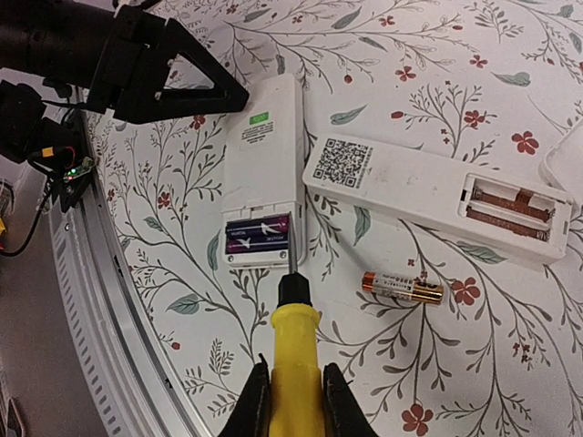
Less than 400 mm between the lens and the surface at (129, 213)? yes
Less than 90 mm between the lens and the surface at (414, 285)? no
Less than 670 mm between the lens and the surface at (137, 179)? yes
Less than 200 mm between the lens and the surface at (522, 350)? yes
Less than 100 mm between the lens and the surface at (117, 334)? no
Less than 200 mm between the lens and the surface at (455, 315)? yes
